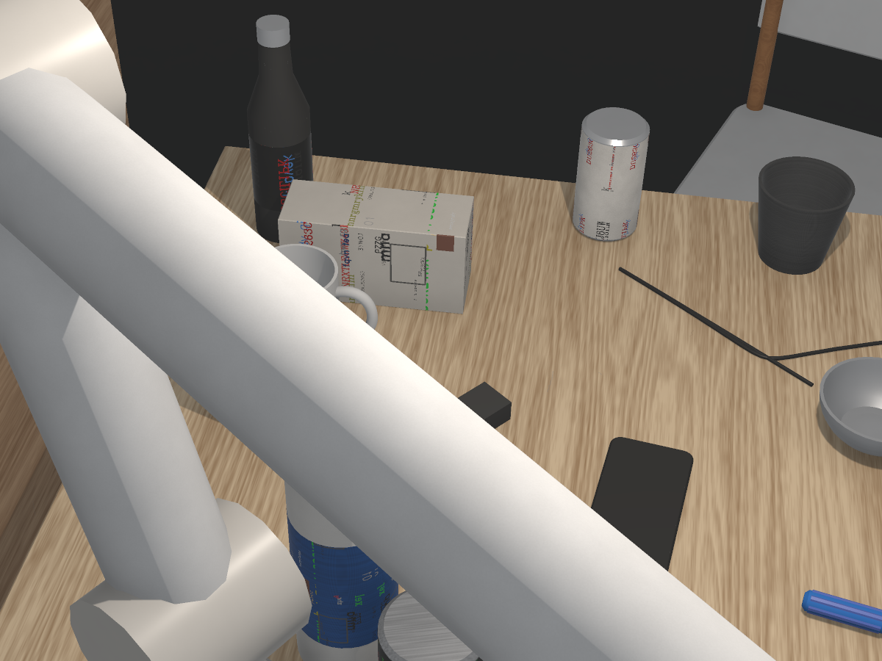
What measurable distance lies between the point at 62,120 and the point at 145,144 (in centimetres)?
4.0

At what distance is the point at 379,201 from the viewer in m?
1.334

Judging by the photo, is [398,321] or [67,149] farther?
[398,321]

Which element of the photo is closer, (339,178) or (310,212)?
(310,212)

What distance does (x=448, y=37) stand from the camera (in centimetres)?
350.1

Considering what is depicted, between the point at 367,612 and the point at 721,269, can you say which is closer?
the point at 367,612

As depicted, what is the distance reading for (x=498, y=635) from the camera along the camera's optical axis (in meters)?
0.570

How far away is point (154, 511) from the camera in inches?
32.17

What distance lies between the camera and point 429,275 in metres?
1.329

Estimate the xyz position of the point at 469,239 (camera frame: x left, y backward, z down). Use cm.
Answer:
(-2.6, -133.9, -8.6)

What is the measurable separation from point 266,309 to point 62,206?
117 mm

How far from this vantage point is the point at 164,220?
2.133 ft

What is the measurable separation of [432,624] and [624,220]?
598 millimetres

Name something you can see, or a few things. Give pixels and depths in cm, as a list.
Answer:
- bottle (276,126): 134.1 cm
- can (610,173): 138.6 cm

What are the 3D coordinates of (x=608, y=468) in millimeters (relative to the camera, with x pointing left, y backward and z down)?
(-140, -1197, 116)

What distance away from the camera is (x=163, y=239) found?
646 mm

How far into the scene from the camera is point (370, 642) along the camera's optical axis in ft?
3.348

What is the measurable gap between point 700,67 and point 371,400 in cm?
296.5
